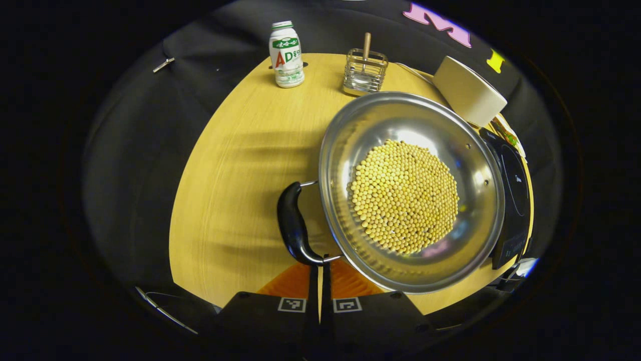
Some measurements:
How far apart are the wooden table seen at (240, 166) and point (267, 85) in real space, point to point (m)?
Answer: around 0.245m
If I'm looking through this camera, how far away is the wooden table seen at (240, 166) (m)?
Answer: around 0.214m
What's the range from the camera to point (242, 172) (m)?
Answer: around 0.210m
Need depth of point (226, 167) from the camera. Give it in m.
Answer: around 0.212m
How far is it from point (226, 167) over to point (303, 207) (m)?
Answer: around 0.137m
